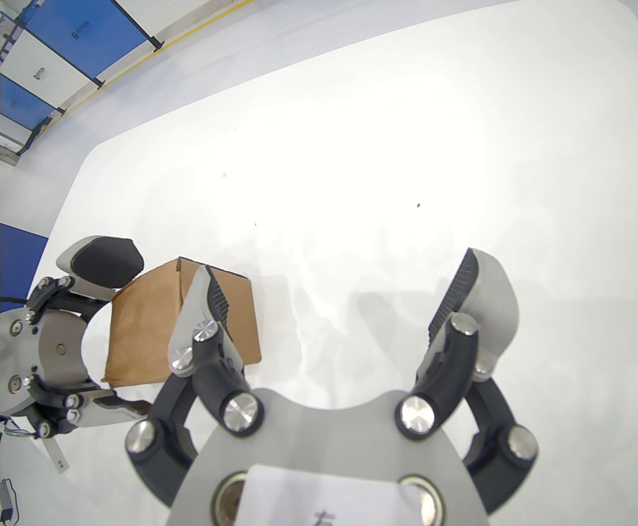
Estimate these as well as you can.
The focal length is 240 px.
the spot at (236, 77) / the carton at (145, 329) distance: 86.1 inches
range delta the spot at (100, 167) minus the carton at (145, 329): 12.8 inches
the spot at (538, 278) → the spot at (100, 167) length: 29.4 inches
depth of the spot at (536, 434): 5.3 inches
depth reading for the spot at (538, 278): 6.2 inches
